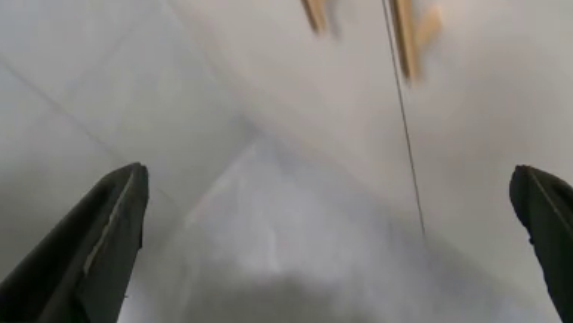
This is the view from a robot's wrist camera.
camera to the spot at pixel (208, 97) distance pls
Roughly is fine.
846 millimeters.
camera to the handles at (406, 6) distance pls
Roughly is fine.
266 millimeters.
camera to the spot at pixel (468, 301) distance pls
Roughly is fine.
736 millimeters.
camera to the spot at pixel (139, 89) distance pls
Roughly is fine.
746 millimeters.
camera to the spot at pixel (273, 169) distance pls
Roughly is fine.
959 millimeters.
